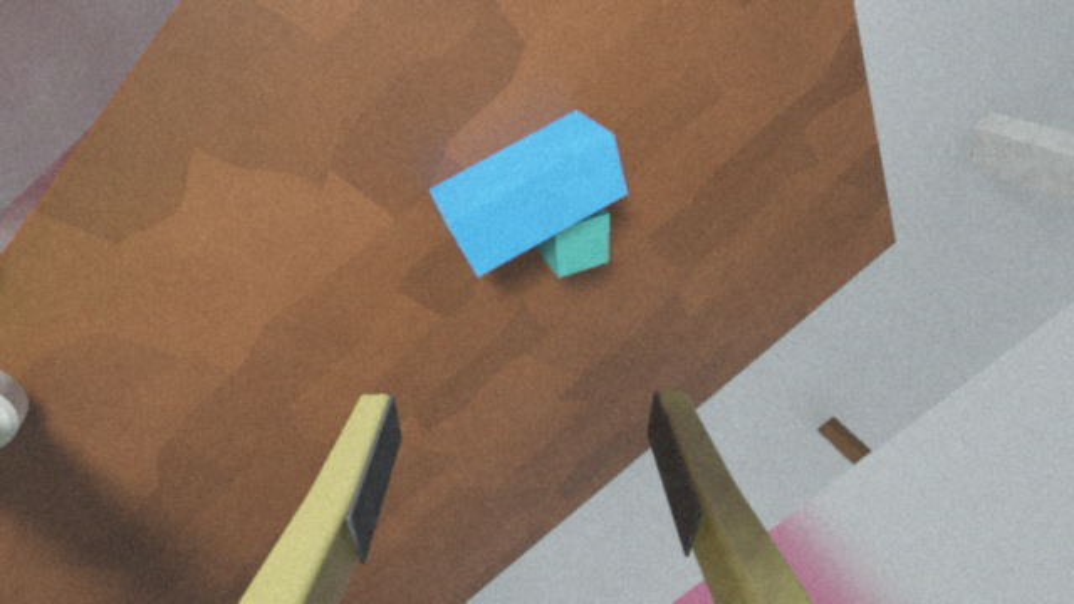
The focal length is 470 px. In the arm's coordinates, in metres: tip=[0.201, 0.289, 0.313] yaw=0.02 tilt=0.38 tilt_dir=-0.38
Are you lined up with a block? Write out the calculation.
Block: pixel (531, 190)
Going straight down, the gripper lands at: (386, 121)
Gap right in the image ~ 0.083 m
Gap up in the image ~ -0.039 m
Image right, in the arm's axes = (cos(yaw), sin(yaw)) = (cos(0.02), sin(0.02)) = (1.000, 0.020)
Image up, in the arm's axes = (-sin(yaw), cos(yaw)) = (-0.020, 1.000)
Move = gap right * image right + gap up * image up = 0.083 * (1.000, 0.020) + (-0.039) * (-0.020, 1.000) = (0.084, -0.037) m
New position = tip + move = (0.201, 0.289) + (0.084, -0.037) = (0.285, 0.252) m
Distance to move = sqrt(0.084**2 + (-0.037)**2) = 0.092 m
Lined up (within 0.02 m)? 0.092 >= 0.02, so no
